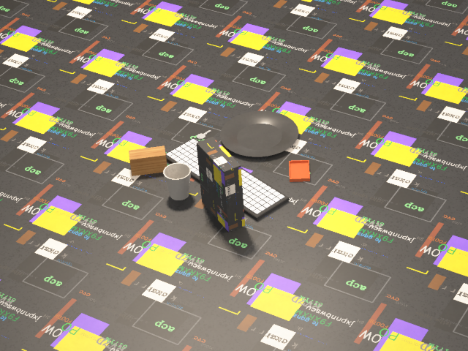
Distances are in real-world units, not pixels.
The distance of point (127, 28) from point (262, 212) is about 1.20 m.
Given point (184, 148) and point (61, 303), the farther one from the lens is point (184, 148).
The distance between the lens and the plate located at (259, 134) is 3.80 m.
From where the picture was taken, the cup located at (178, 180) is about 3.50 m away.
